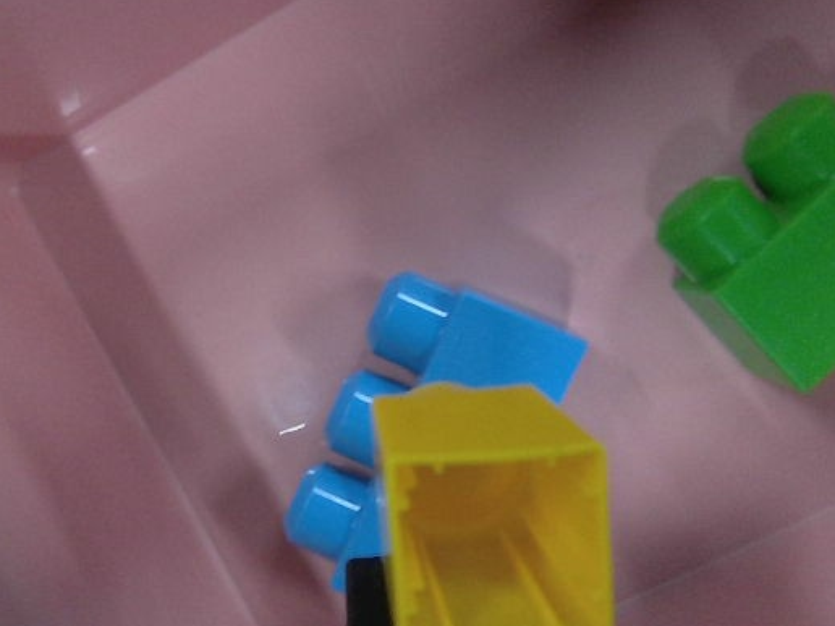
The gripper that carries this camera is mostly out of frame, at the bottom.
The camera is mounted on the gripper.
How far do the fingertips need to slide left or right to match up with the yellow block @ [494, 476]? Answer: 1.5 cm right, roughly.
